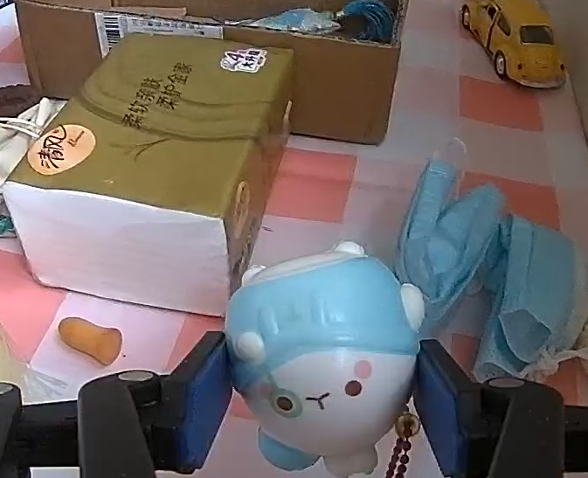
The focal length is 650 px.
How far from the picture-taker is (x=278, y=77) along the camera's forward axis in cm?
29.8

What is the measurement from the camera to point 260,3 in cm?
44.5

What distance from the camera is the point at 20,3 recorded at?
0.338 meters

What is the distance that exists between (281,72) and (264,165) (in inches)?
1.88

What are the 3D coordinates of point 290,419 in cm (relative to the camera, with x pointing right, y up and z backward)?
(-0.1, -3.6, -12.7)

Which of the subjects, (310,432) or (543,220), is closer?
(310,432)

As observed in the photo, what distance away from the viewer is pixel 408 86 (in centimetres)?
40.9

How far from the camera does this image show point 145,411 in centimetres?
9.9

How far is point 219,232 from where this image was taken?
0.234 m

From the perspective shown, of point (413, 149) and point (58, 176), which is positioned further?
point (413, 149)

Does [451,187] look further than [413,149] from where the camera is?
No

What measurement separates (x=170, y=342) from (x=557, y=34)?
39.3 cm

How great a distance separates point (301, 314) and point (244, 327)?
13mm

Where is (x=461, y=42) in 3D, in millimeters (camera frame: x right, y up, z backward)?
(125, 146, -459)

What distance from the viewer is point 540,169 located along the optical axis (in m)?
0.350

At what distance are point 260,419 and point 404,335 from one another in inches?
1.37

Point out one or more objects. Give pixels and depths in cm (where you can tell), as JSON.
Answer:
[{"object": "checked tablecloth", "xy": [431, 143]}, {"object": "blue-and-white plush toy", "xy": [325, 362], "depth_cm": 12.2}, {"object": "yellow toy car", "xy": [517, 38], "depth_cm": 40.8}, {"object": "sachet", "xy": [303, 21]}, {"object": "green tissue box", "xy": [163, 161], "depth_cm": 24.9}]

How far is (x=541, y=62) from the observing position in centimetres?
40.6
